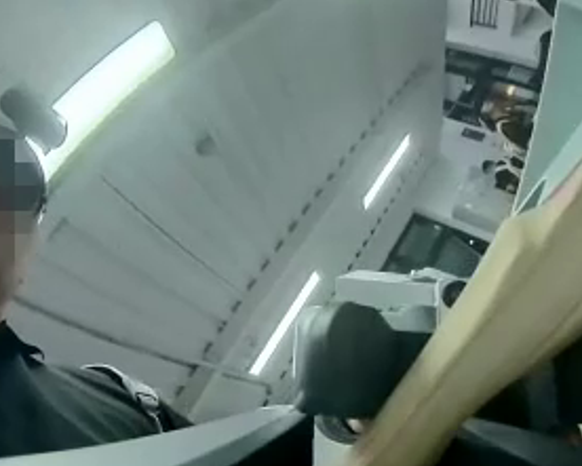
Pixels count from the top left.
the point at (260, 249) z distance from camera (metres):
3.00
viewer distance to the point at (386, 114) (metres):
3.76
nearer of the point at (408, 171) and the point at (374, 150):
point at (374, 150)
